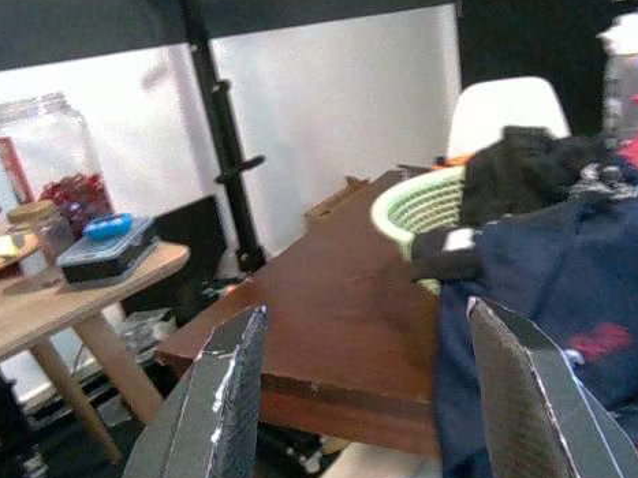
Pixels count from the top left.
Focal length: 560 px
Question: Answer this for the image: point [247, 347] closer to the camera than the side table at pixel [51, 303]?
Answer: Yep

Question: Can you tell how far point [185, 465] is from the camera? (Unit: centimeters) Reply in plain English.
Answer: The distance from the camera to point [185, 465] is 7.2cm.

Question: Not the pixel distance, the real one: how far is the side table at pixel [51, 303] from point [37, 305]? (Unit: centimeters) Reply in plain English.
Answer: Taking depth into account, the side table at pixel [51, 303] and point [37, 305] are 2.2cm apart.

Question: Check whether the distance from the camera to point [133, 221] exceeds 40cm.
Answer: Yep

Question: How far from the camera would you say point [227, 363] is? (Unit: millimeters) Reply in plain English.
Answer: Seen from the camera, point [227, 363] lies at a depth of 87mm.

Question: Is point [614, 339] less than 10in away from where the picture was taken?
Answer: Nope

